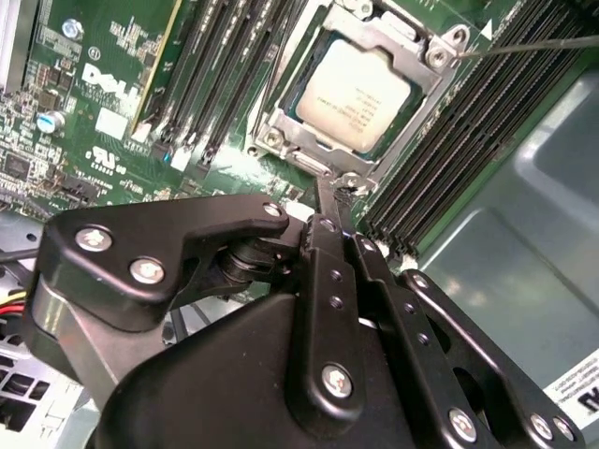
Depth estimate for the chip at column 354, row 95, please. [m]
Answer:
0.169 m from the camera.
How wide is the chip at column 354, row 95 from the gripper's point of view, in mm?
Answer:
About 43 mm.
